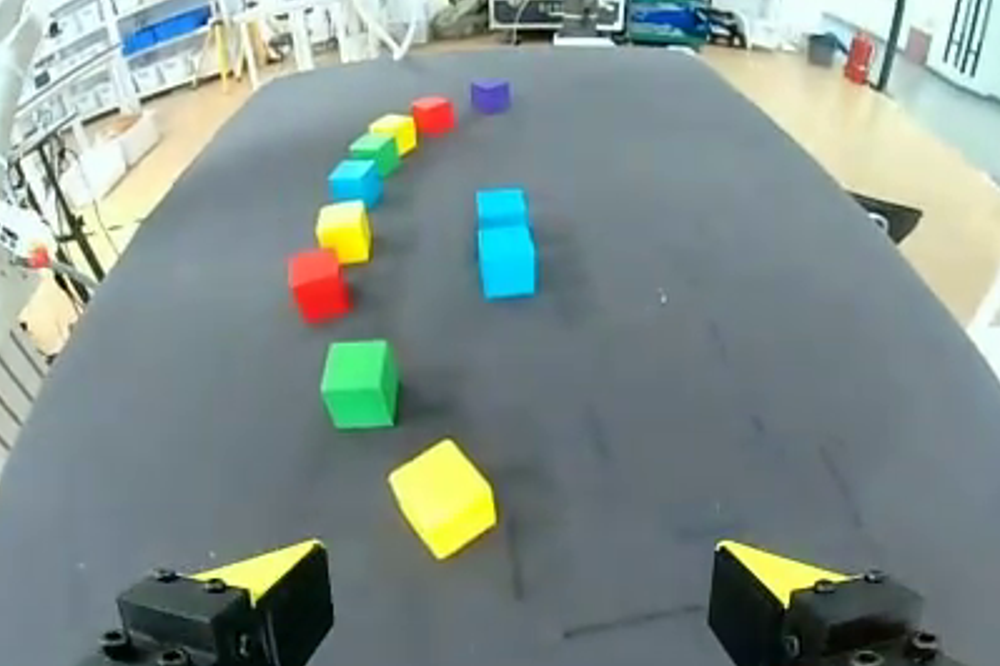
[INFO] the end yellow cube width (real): 1.3 inches
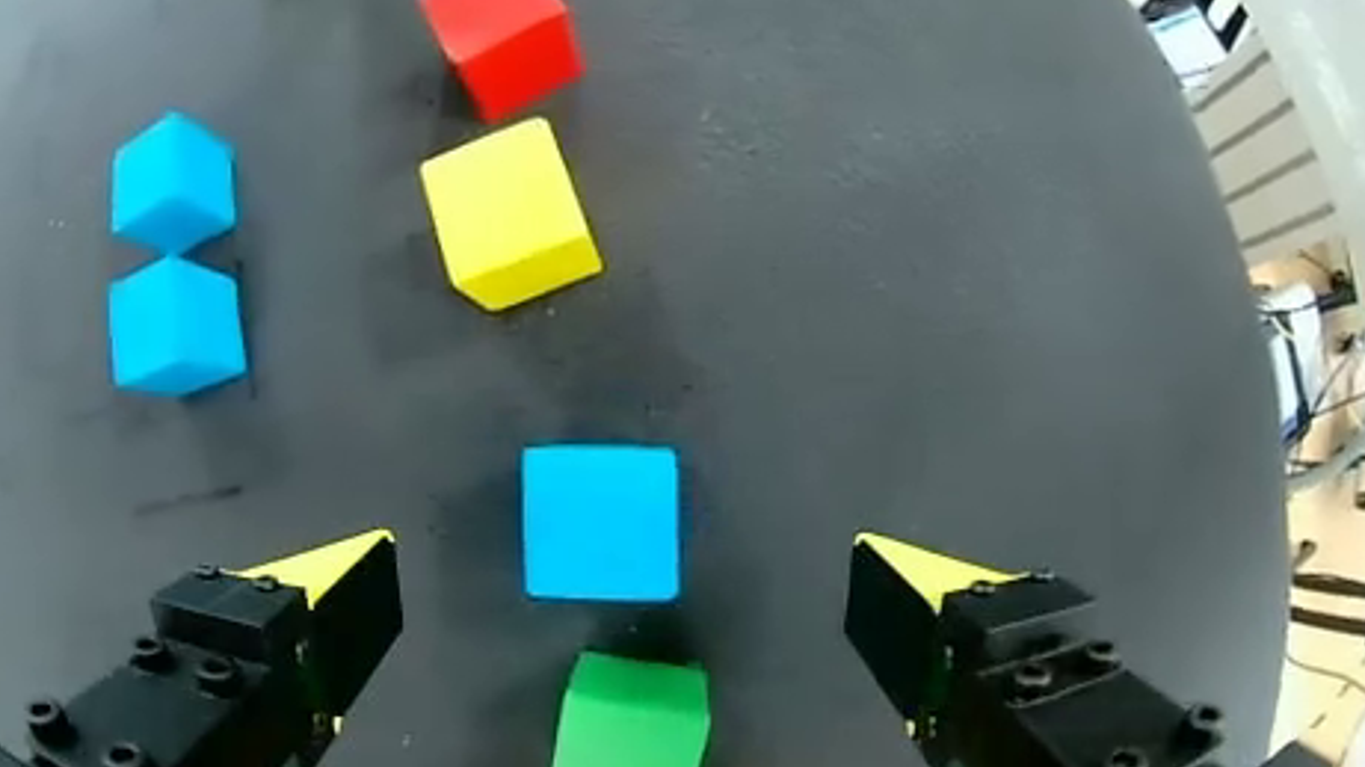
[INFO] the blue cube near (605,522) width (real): 1.2 inches
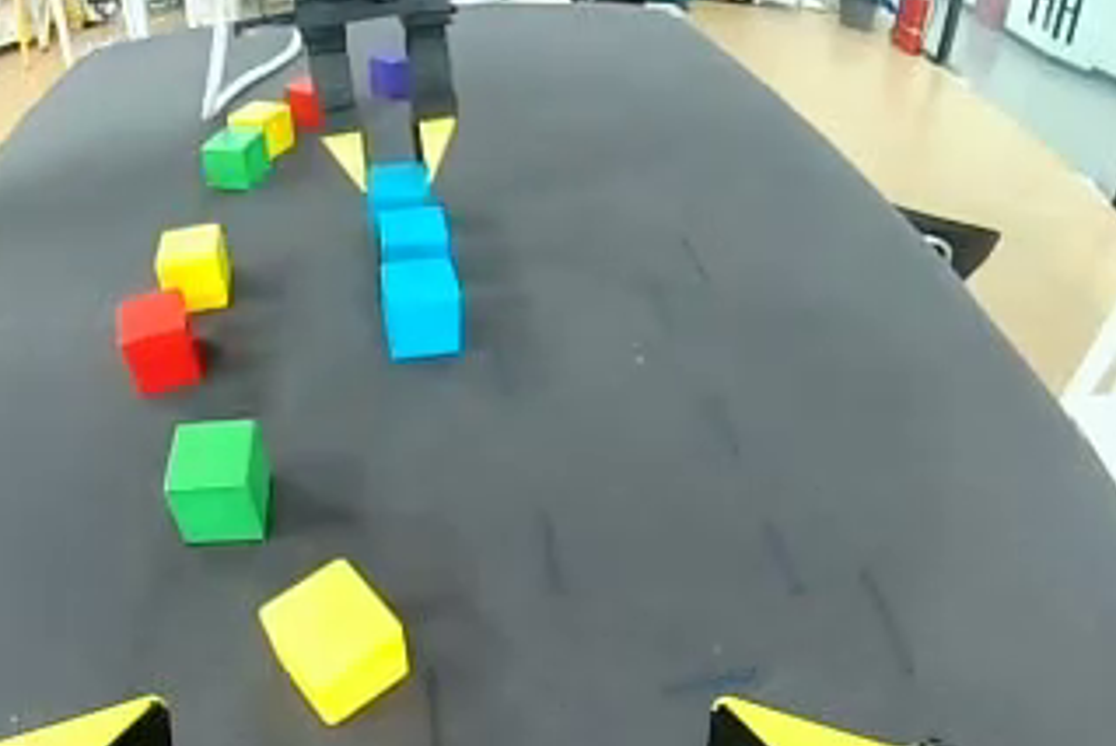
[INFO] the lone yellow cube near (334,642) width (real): 1.3 inches
